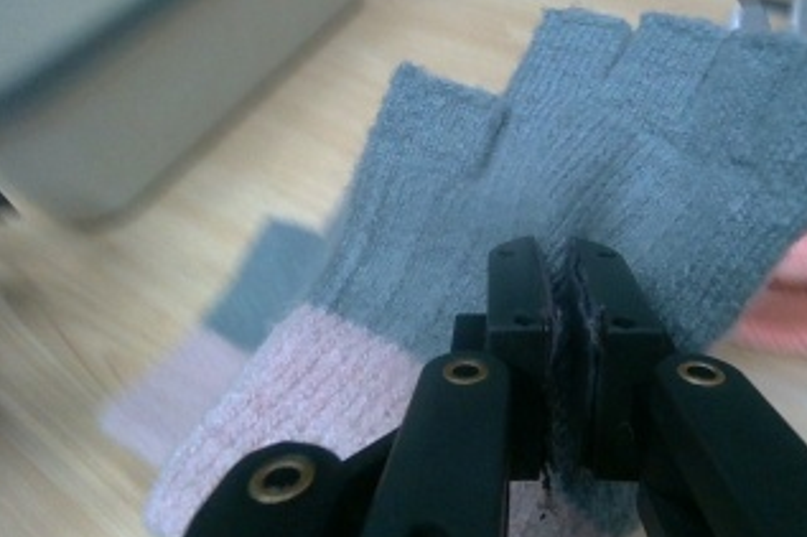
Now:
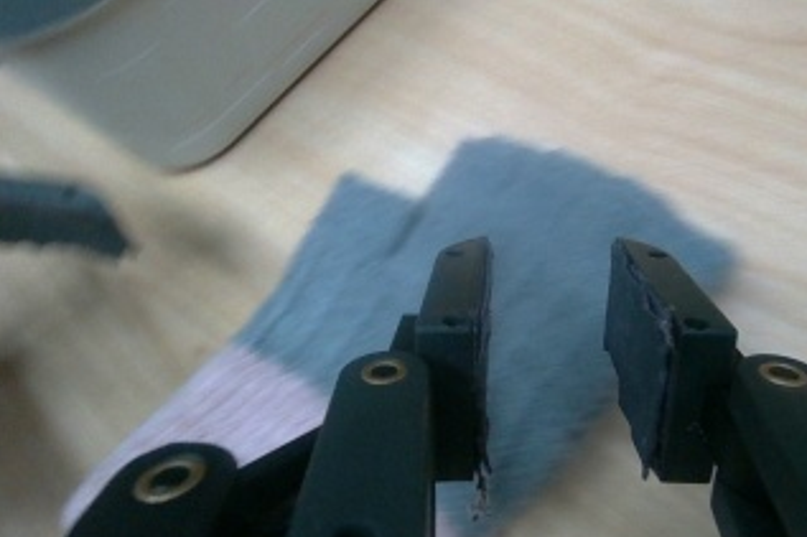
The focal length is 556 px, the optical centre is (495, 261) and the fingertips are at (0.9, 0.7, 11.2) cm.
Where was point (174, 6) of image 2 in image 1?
[92, 108]
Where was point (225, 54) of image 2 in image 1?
[130, 140]
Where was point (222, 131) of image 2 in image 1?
[126, 197]
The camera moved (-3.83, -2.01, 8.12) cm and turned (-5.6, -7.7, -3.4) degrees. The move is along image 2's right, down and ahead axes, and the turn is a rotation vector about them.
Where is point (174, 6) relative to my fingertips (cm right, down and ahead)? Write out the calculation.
Same point in image 1: (92, 108)
Lens distortion: small
Corrected for the turn = (92, 108) rotated by (5.6, 7.7, 3.4) degrees = (196, 42)
Parallax in y = 42 − 6 = 36 px
Pixels from centre = 42 − 261 = -219 px
Depth = (focal length × move down − pixels from centre × move ahead) / parallax = (556 × (-2.01) − (-219) × 8.12) / 36 = (-1117.56 − (-1778.28)) / 36 = 660.72 / 36 = 18.4 cm
Right of the camera ≈ -10.8 cm
Down from the camera ≈ -8.5 cm
Offset = (right, down, depth) − fingertips = (-10.8, -8.5, 18.4) − (0.9, 0.7, 11.2) = (-11.7, -9.2, 7.2) cm
Between the fingers? no
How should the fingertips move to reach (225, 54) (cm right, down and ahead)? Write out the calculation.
Same point in image 1: (130, 140)
Lens distortion: small
Corrected for the turn = (130, 140) rotated by (5.6, 7.7, 3.4) degrees = (230, 74)
Parallax in y = 74 − 54 = 20 px
Pixels from centre = 74 − 261 = -187 px
Depth = (focal length × move down − pixels from centre × move ahead) / parallax = (556 × (-2.01) − (-187) × 8.12) / 20 = (-1117.56 − (-1518.44)) / 20 = 400.88 / 20 = 20.0 cm
Right of the camera = (x − centre x) × depth / focal length = (225 − 495) × 20.0 / 556 = -9.7 cm
Down from the camera = (y − centre y) × depth / focal length = (54 − 261) × 20.0 / 556 = -7.4 cm
Offset = (right, down, depth) − fingertips = (-9.7, -7.4, 20.0) − (0.9, 0.7, 11.2) = (-10.6, -8.1, 8.8) cm
Between the fingers? no
